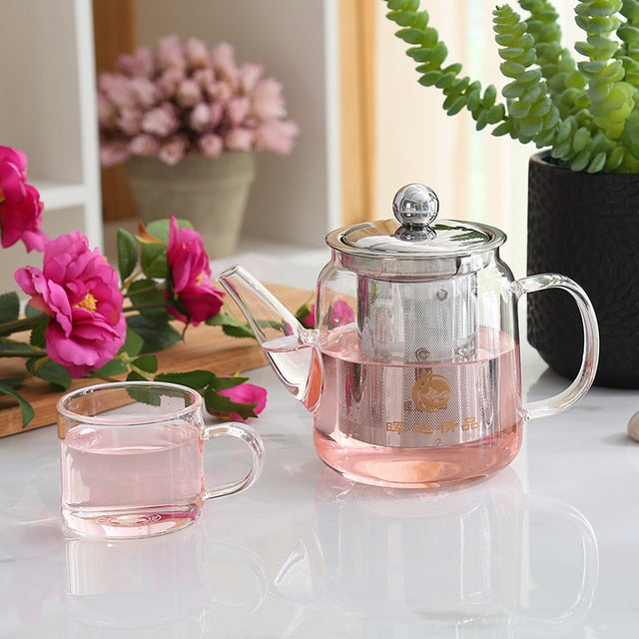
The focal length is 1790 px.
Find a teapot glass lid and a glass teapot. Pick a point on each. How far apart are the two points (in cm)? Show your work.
Teapot glass lid: pixel (414, 232), depth ~ 80.4 cm
Glass teapot: pixel (410, 348), depth ~ 79.3 cm
Difference in the image plane ~ 5.2 cm
Depth difference = 80.4 - 79.3 = 1.1 cm
Straight-line distance = sqrt(difference in the image plane**2 + depth difference**2) = sqrt(5.2**2 + 1.1**2) = 5.3 cm
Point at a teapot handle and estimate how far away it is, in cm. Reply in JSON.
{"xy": [587, 344], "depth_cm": 84.7}
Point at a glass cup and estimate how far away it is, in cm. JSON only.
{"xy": [139, 457], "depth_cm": 76.0}
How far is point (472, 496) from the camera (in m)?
0.82
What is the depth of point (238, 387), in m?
0.92
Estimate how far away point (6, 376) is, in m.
0.95
